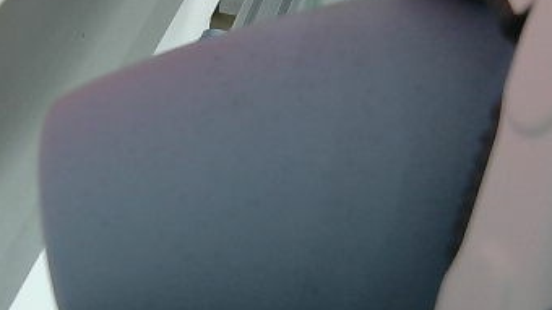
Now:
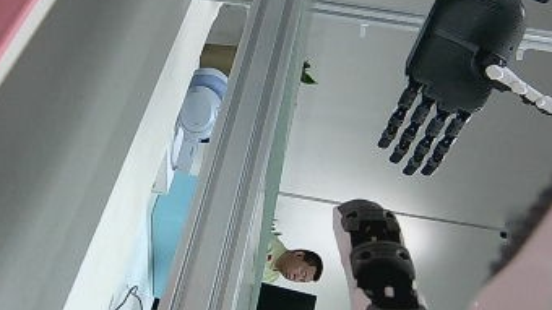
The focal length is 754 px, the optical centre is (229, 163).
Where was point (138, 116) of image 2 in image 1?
hidden
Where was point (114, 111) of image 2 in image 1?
[116, 55]
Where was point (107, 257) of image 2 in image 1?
hidden
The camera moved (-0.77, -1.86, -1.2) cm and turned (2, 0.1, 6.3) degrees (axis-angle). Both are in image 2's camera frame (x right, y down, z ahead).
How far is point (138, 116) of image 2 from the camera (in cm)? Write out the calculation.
Match in image 1: hidden, so can't triangulate
Estimated depth ≈ 104.5 cm
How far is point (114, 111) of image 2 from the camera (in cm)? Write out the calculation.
Match in image 1: (116, 55)
Lens distortion: small
With the camera's turn undone = (116, 55) rotated by (-2, -0.1, -6.3) degrees = (105, 95)
Parallax in y = 95 − 111 = -16 px
Pixels from centre = 95 − 163 = -68 px
Depth = (focal length × move down − pixels from centre × move ahead) / parallax = (754 × (-1.86) − (-68) × (-1.2)) / (-16) = (-1402.44 − 81.6) / (-16) = -1484.04 / (-16) = 92.8 cm
